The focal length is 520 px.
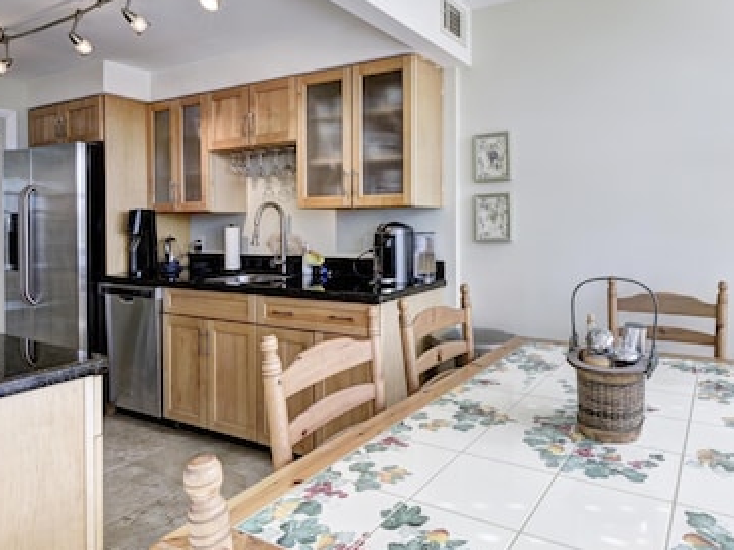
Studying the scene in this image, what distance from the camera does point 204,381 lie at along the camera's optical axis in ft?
10.9

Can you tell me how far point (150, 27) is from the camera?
3112 millimetres

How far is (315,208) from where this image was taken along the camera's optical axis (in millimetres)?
3331

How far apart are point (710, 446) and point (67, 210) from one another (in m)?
3.91

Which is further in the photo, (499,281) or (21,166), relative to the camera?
(21,166)

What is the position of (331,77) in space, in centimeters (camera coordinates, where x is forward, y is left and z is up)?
(307, 20, 120)

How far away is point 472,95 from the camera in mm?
2931

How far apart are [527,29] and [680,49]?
80cm

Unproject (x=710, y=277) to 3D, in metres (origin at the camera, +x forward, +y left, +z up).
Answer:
(2.33, -1.65, -0.01)

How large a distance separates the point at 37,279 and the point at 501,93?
3414 millimetres

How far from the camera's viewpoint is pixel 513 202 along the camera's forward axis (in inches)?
112

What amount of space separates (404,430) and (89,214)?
3.24m

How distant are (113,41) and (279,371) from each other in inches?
121

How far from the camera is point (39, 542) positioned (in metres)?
1.36

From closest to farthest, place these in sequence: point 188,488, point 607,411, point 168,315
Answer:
point 188,488
point 607,411
point 168,315

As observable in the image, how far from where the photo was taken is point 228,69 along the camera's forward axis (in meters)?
3.59

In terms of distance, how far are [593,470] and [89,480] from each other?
1202 mm

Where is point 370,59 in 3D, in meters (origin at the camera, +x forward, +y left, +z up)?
(2.92, -0.03, 1.26)

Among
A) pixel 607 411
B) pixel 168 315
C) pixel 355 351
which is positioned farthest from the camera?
pixel 168 315

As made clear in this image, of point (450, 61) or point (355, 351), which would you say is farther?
point (450, 61)

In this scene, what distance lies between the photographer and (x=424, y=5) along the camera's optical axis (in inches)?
95.8

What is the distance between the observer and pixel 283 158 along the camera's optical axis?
3.64 m
